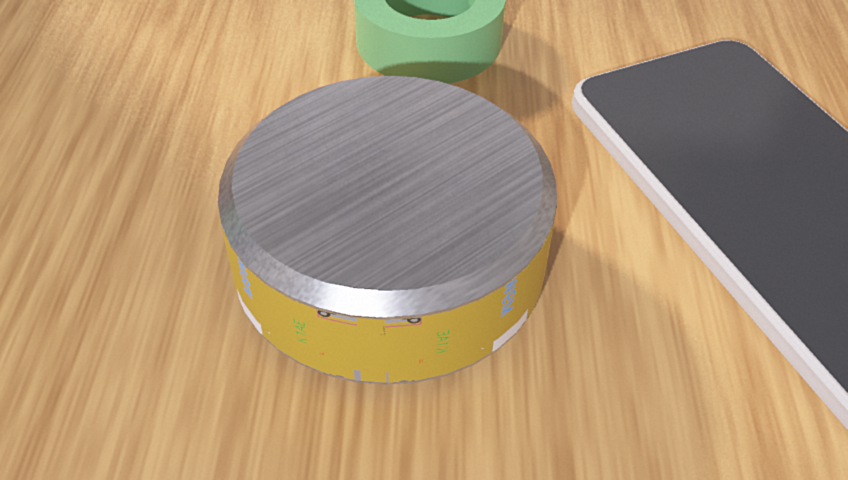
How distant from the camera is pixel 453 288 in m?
0.197

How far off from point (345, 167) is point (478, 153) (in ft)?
0.111

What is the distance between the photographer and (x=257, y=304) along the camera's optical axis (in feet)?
0.700

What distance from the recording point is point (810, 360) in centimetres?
21.8

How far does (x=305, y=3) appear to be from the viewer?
332 millimetres

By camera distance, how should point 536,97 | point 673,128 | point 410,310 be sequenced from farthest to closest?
point 536,97 > point 673,128 > point 410,310

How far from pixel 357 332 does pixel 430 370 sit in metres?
0.024

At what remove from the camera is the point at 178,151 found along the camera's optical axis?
276mm

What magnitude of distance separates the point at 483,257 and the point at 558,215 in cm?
6.5

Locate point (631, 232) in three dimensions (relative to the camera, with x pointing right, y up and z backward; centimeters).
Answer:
(6.0, 0.2, -25.6)

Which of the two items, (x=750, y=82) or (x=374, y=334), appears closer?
(x=374, y=334)

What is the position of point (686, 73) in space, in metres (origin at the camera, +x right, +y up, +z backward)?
(0.087, 0.055, -0.293)

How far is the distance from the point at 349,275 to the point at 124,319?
72 mm

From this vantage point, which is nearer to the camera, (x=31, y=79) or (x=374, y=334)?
(x=374, y=334)

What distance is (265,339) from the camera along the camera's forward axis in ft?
0.749

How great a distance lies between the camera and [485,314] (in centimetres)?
20.6

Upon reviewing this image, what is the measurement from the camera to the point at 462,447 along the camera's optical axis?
20.8cm

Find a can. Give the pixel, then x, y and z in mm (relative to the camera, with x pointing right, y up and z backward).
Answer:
(388, 228), at (-8, 3, -207)
